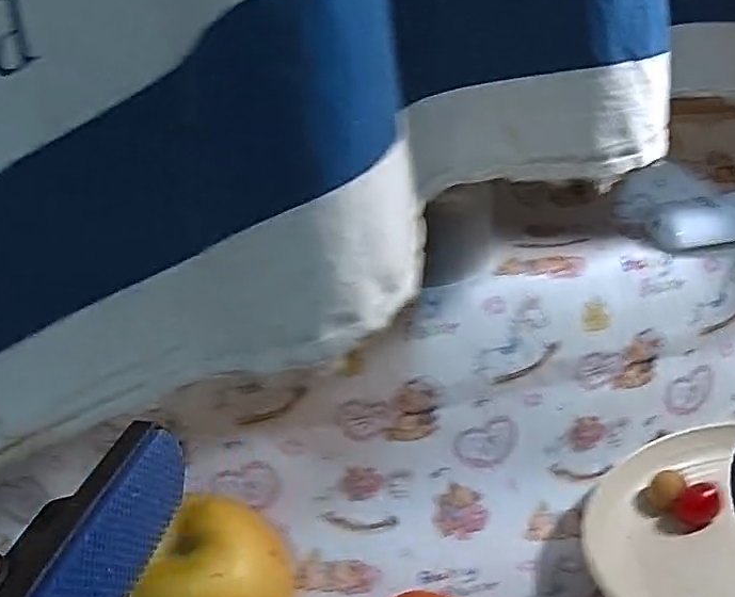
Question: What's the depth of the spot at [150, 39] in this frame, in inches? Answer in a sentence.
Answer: The spot at [150, 39] has a depth from the camera of 8.3 inches.

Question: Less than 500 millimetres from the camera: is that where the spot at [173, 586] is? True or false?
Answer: true

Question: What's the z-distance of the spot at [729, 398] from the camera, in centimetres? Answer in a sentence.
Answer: Looking through the camera, the spot at [729, 398] is about 36.9 centimetres away.

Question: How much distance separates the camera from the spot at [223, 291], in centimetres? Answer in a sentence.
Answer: The distance from the camera to the spot at [223, 291] is 22.1 centimetres.

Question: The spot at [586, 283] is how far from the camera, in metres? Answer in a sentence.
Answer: The range from the camera to the spot at [586, 283] is 0.327 metres.

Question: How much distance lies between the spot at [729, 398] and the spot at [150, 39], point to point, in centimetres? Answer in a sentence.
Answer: The spot at [729, 398] and the spot at [150, 39] are 37.9 centimetres apart.

